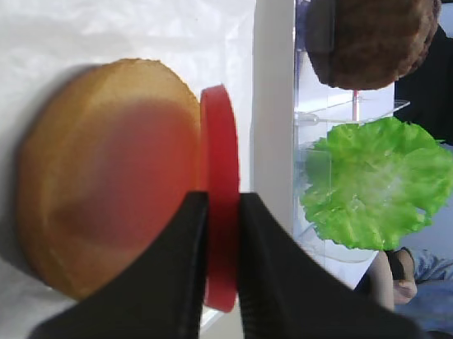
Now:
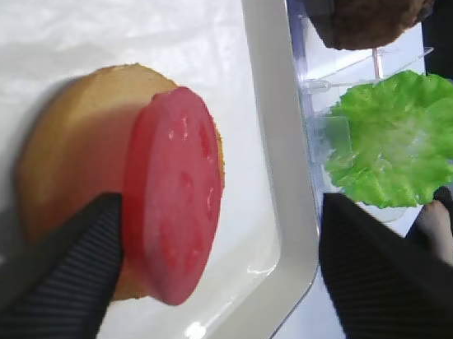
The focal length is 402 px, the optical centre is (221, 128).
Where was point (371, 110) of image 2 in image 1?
[352, 150]
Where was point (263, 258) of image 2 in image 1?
hidden
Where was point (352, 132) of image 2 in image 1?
[333, 169]
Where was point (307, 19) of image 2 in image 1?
[305, 53]
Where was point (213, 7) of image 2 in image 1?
[228, 24]
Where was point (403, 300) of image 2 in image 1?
on the gripper
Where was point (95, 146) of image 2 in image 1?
[108, 135]
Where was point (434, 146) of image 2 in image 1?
[406, 193]
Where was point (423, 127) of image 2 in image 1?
[399, 174]
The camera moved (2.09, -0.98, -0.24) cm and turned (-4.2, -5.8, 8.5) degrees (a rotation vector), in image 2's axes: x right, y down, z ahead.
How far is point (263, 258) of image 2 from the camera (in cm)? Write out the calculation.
In image 1: hidden, so can't triangulate
Depth by eye ≈ 26.7 cm
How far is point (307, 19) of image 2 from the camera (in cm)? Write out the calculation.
In image 1: (305, 53)
Lens distortion: small
Without the rotation = (305, 53) rotated by (4.2, 5.8, -8.5) degrees = (335, 4)
Disparity in x = 335 - 307 = 28 px
Pixels from centre = 335 - 221 = 114 px
Depth = (focal length * move right - pixels from centre * move ahead) / disparity = (402 * 2.09 - 114 * (-0.24)) / 28 = (840.18 - (-27.36)) / 28 = 867.54 / 28 = 31.0 cm
